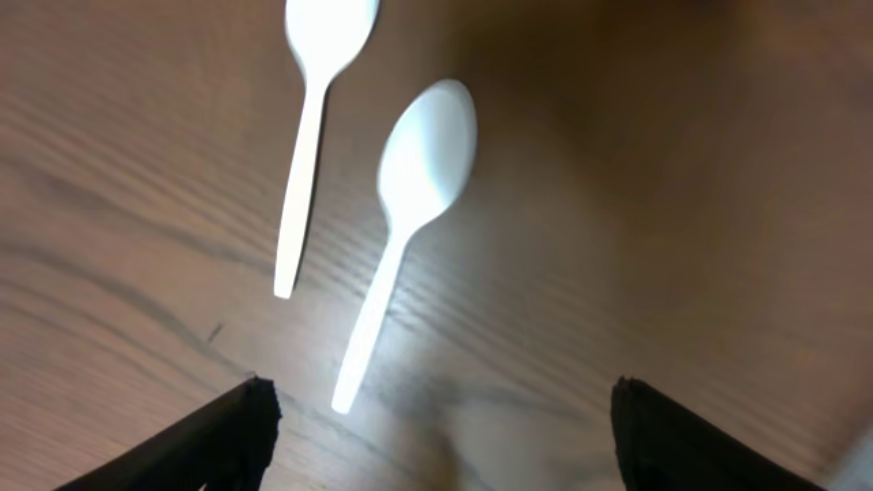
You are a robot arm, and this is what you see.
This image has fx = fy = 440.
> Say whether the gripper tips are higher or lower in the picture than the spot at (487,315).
lower
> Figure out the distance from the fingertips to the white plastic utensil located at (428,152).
124 millimeters
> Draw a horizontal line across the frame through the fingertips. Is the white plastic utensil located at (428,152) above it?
yes
